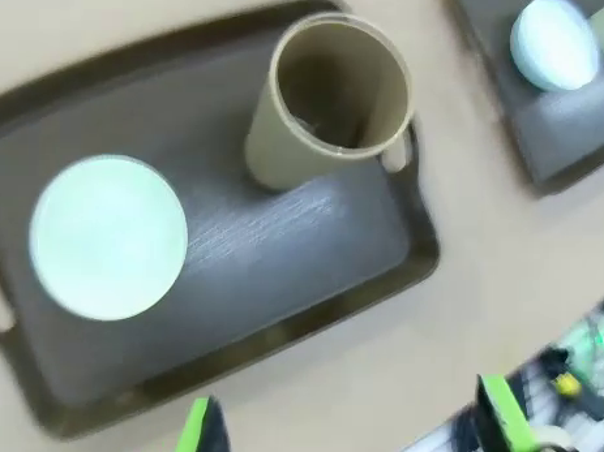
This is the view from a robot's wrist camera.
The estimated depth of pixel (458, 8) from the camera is 50 centimetres.
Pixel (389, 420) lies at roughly 45 centimetres from the camera.
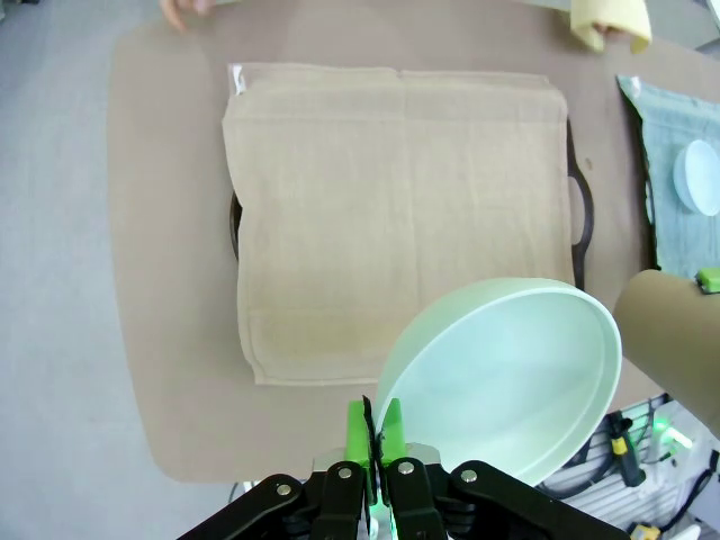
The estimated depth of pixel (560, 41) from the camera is 49 centimetres.
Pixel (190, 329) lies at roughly 43 centimetres from the camera.
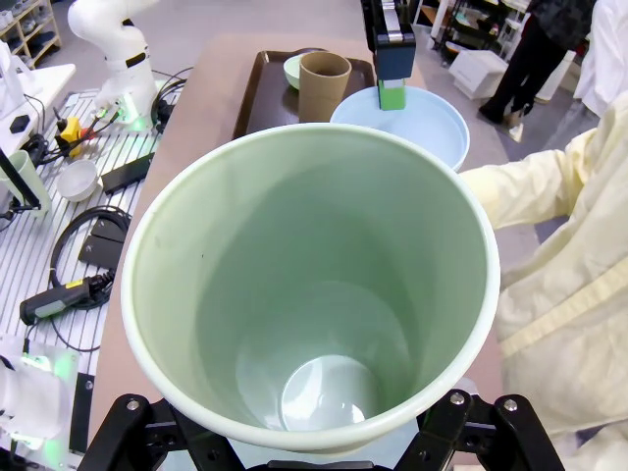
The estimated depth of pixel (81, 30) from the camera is 56 centimetres.
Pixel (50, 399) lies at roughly 45 centimetres from the camera.
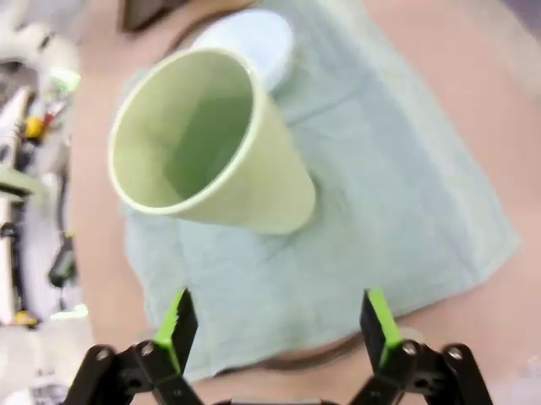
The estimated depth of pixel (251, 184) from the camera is 14 centimetres.
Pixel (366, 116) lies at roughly 26 centimetres from the camera.
